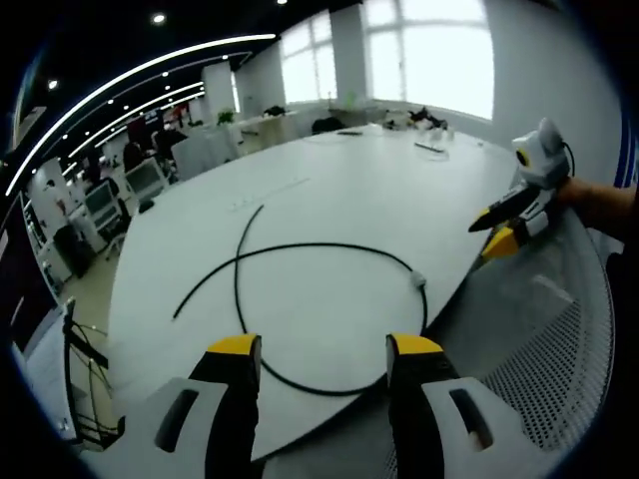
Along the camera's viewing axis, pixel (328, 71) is 2491 mm out.
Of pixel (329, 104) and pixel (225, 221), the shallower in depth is pixel (225, 221).
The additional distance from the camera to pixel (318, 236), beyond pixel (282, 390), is 239 mm.
